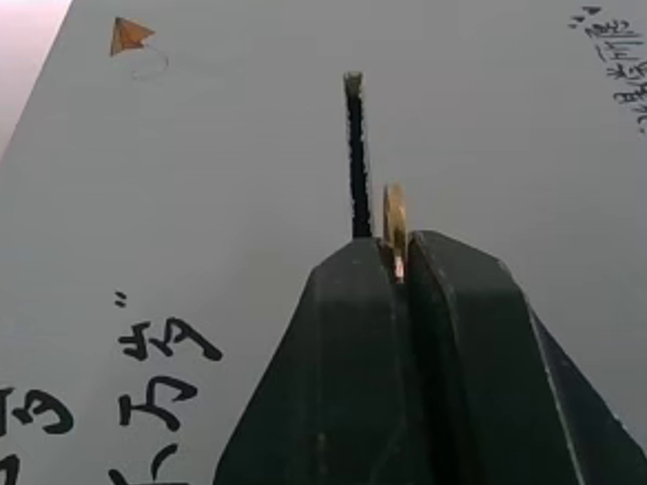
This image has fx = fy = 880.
1. In this picture, how far from the camera is point x=373, y=439, in cm?
6.4 cm
2. How far away from the viewer does point x=346, y=322 sit, in cm?
7.7 cm
3. What's the distance from my viewpoint to point x=9, y=226, in cm?
13.3 cm
4. which is deeper point x=224, y=401 or point x=495, y=470
point x=224, y=401
5. Depth reading at point x=625, y=47, in cm?
15.7 cm
6. Judging from the image, how far is point x=346, y=322 from point x=9, y=226, in cm?
7.5 cm
